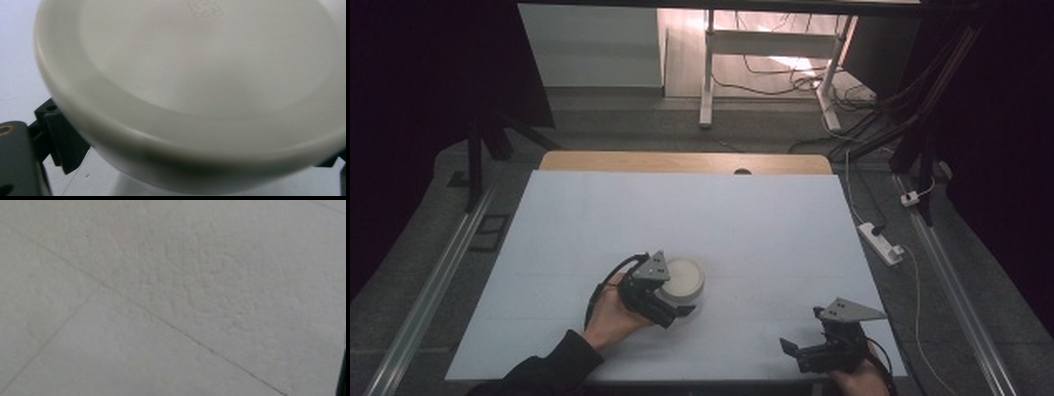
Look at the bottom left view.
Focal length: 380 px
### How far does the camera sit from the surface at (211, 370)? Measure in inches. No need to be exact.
6 inches.

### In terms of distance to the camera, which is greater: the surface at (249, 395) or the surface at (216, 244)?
The surface at (216, 244).

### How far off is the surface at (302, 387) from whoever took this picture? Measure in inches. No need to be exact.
6 inches.

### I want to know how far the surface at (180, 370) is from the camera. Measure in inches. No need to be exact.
6 inches.

